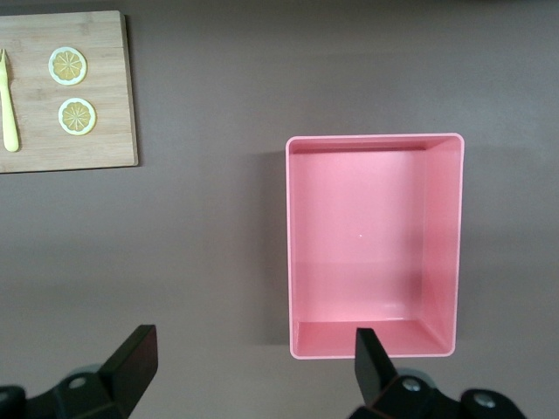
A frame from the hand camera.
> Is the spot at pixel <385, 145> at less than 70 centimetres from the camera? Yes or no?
Yes
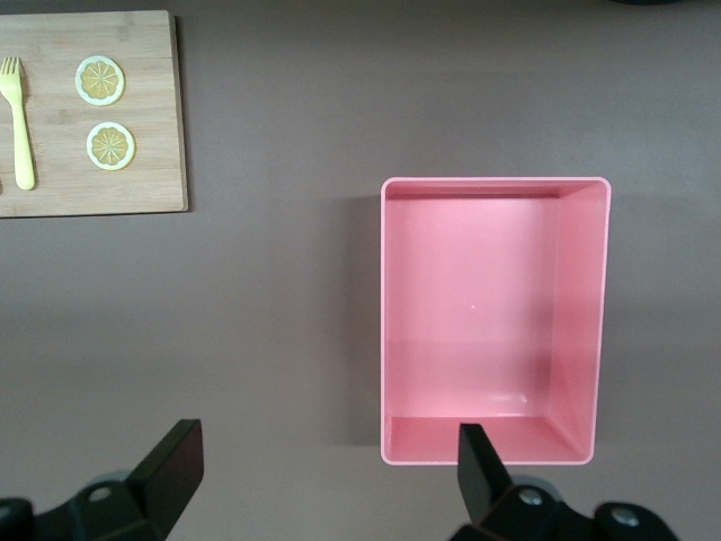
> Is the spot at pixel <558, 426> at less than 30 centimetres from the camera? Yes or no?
No
